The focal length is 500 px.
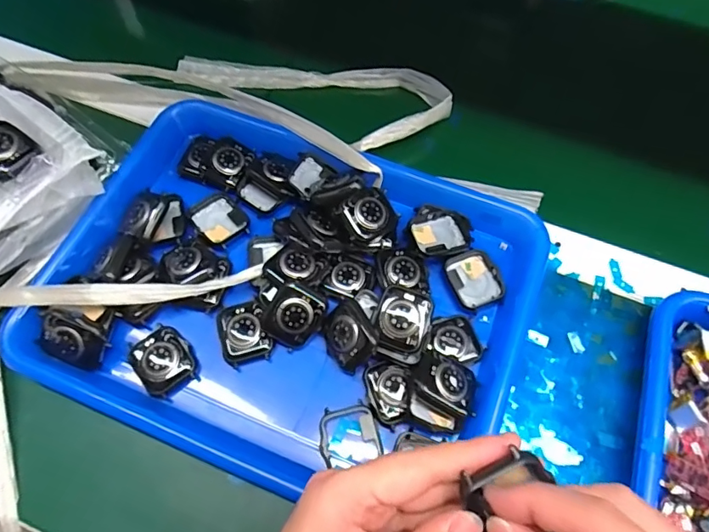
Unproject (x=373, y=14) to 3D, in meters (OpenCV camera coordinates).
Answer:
(0.041, -0.543, 1.079)

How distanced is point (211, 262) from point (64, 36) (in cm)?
77.7

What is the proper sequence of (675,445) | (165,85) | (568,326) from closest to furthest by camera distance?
(675,445) → (568,326) → (165,85)

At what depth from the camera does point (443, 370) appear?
324 millimetres

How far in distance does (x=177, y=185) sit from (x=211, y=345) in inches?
5.38

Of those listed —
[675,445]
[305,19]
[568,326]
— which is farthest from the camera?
[305,19]

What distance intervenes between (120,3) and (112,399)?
0.88 metres

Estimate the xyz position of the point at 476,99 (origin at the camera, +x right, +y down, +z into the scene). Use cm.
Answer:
(29.6, -40.1, 120.3)

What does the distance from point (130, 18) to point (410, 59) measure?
59.3 centimetres

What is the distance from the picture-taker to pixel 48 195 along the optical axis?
0.36m

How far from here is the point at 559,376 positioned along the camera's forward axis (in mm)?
353

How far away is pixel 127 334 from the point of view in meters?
0.36

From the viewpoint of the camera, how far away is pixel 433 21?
1.10m

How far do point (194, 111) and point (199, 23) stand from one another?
702 mm

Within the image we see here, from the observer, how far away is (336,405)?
0.34 meters

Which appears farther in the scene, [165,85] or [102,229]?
[165,85]

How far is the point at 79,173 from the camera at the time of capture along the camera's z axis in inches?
14.43

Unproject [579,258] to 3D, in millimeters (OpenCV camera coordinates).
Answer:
(178, -6, 391)

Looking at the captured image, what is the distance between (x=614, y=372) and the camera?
356mm

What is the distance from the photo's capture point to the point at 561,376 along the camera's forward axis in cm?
35.3

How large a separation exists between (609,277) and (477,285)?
0.342 ft

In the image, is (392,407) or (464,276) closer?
(392,407)
